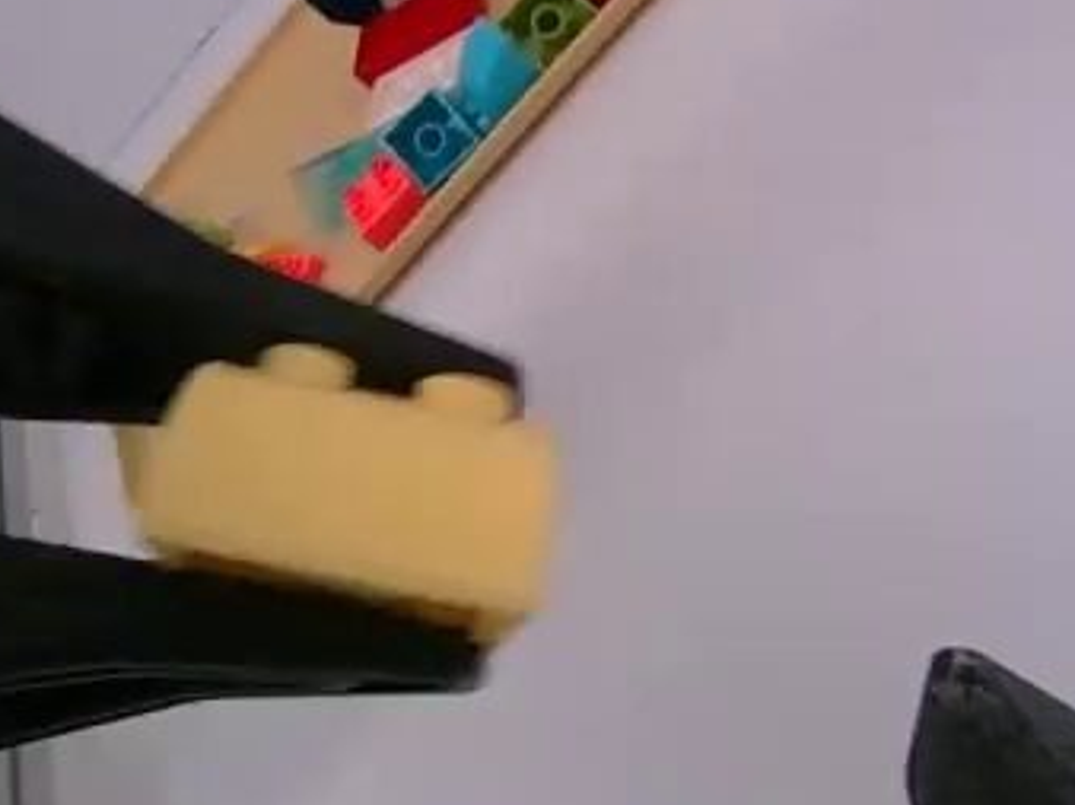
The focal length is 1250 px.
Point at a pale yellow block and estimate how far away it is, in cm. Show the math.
Location: (284, 475)
Opposite edges: (160, 425), (551, 526)
Apparent size = √((551 - 160)² + (526 - 425)²) = 404 px
True size ≈ 3.7 cm
Distance = focal length · true size / apparent size = 1250 · 3.7 / 404 = 11.4 cm
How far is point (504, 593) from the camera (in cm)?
11.0
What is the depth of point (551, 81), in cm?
49.2
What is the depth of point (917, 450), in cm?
31.2
